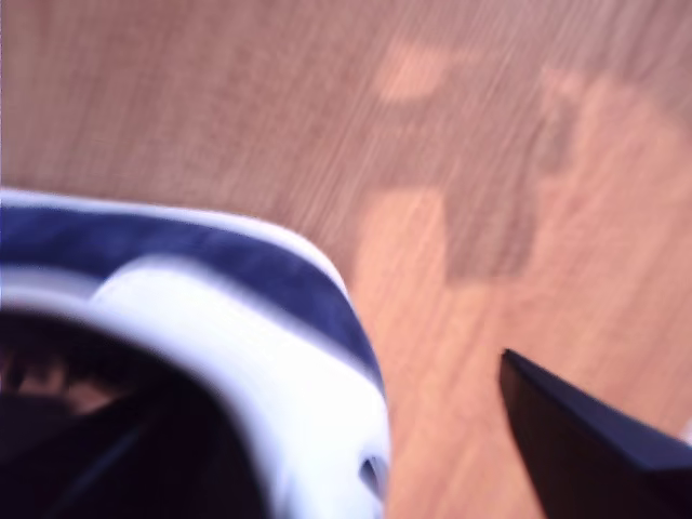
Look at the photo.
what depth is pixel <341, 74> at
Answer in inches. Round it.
Approx. 6 in
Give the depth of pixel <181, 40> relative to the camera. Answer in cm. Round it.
Approx. 14 cm
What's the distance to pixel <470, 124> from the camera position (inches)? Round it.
Approx. 6 in
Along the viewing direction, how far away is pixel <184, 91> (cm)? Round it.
Approx. 15 cm
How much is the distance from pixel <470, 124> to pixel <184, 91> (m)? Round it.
Approx. 0.09 m
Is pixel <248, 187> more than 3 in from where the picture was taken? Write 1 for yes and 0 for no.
1
